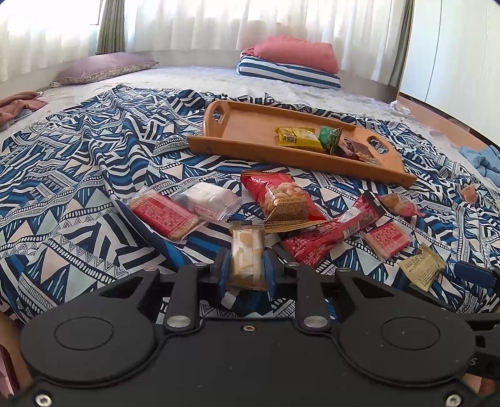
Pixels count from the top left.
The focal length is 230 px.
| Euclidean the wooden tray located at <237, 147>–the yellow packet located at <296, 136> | 10.6 centimeters |
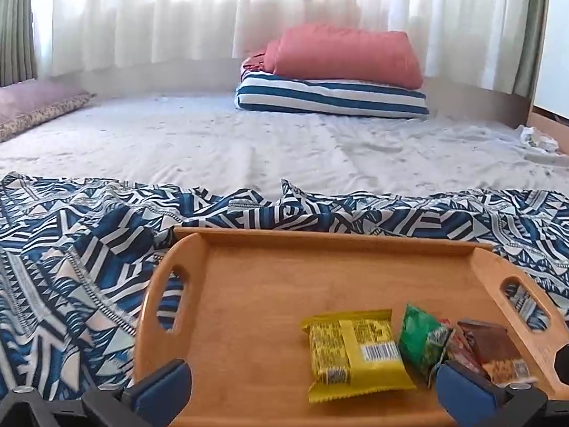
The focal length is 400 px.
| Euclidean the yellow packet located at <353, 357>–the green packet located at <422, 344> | 5.3 centimeters |
